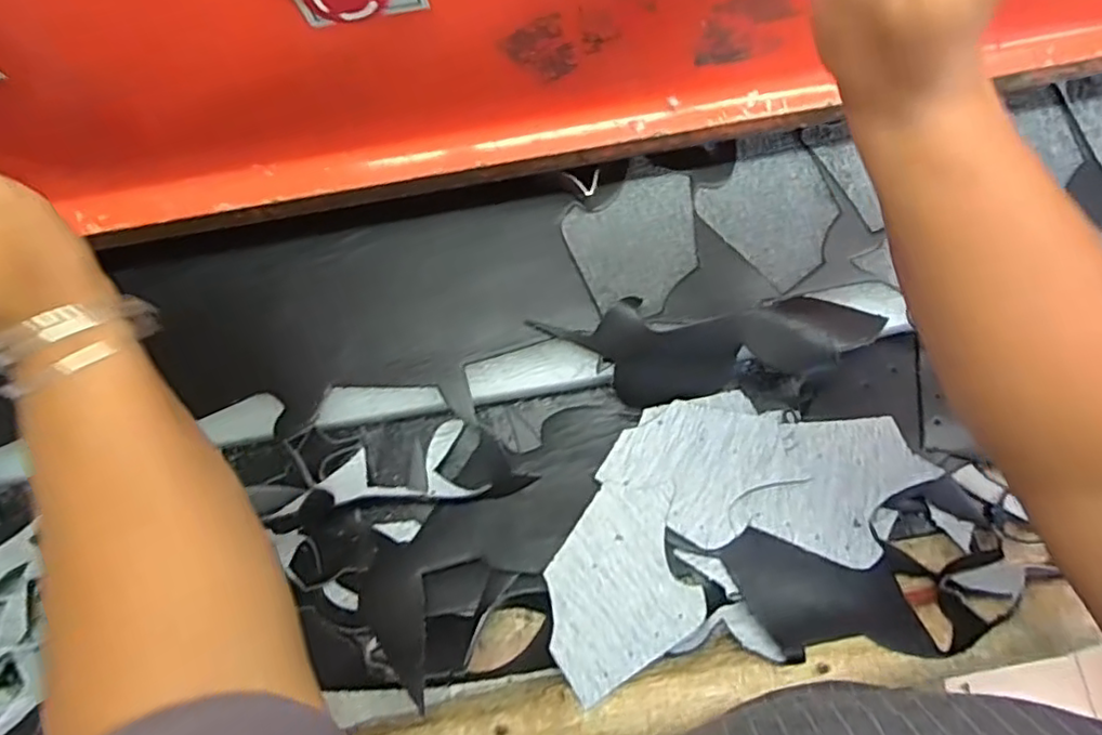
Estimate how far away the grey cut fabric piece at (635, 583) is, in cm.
43.3
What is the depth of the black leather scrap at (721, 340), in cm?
48.5
